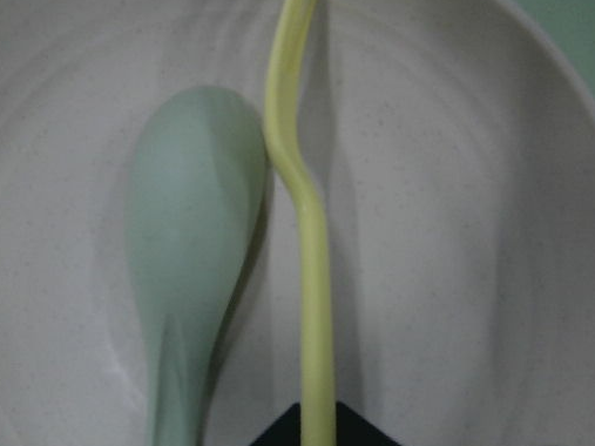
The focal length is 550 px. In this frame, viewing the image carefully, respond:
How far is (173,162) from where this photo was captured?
0.145 m

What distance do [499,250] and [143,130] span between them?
0.111 metres

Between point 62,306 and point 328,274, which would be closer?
point 328,274

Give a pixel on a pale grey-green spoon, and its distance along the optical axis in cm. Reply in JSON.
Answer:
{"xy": [191, 252], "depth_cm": 14.6}

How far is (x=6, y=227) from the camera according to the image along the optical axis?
16.1 cm

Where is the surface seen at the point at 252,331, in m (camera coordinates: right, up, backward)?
(-0.013, -0.033, -0.163)

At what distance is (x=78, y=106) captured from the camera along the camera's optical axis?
160 millimetres

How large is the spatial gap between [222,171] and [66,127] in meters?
0.053

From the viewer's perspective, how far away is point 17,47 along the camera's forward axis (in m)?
0.151

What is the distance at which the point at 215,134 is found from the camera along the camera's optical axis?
14.7cm

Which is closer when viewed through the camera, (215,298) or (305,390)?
(305,390)

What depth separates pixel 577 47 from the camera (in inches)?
6.36

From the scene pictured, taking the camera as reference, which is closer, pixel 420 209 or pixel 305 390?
pixel 305 390

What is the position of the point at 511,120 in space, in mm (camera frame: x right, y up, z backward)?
(61, 29, -158)

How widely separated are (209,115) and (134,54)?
3.4cm

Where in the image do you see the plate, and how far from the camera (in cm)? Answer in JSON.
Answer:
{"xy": [461, 241], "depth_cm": 16.4}

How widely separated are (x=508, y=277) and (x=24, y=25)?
0.157m

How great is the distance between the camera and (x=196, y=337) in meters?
0.152

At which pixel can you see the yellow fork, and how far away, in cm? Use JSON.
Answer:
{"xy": [309, 264], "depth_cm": 13.9}

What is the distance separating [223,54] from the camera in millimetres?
163
